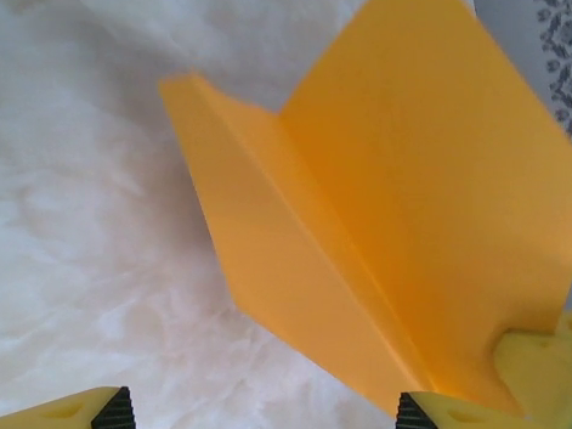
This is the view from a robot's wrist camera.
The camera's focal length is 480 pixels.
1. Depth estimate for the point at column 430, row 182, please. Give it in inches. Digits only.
7.3
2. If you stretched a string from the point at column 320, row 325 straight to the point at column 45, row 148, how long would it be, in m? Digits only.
0.137
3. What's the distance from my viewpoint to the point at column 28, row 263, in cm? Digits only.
18.7
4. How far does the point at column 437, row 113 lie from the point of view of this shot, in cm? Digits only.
17.8
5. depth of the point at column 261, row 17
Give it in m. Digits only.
0.305
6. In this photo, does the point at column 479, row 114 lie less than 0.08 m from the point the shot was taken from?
No
